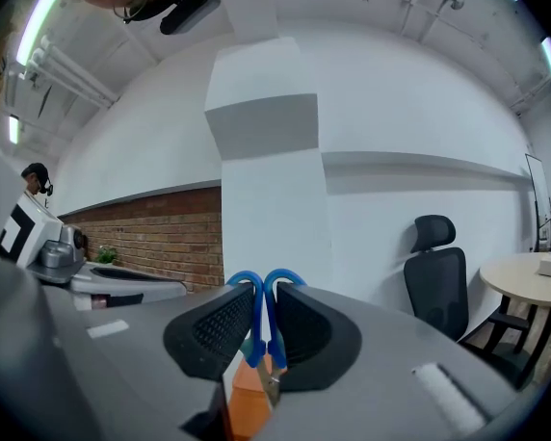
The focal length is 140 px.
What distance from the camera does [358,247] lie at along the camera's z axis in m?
0.657

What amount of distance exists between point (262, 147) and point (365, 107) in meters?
0.559

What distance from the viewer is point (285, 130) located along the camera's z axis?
0.471m

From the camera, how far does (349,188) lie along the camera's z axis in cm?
67.5

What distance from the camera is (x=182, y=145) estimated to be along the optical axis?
641mm

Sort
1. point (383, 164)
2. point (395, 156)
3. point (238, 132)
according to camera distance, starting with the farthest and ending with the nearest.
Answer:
point (383, 164) > point (395, 156) > point (238, 132)

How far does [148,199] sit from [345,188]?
1247mm

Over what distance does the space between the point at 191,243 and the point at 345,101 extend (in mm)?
1117

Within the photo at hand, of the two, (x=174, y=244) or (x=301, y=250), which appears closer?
(x=301, y=250)

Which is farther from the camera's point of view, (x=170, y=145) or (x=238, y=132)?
(x=170, y=145)

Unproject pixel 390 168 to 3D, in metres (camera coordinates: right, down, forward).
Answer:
(0.627, -0.273, 0.646)

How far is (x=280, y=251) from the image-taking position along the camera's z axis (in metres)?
0.513

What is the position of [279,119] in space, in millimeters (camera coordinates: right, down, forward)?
(19, -353, 443)

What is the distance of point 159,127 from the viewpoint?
674 mm

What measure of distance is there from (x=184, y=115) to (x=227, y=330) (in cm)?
105.5

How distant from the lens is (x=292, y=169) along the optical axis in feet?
1.712

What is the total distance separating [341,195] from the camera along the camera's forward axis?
67.9 centimetres
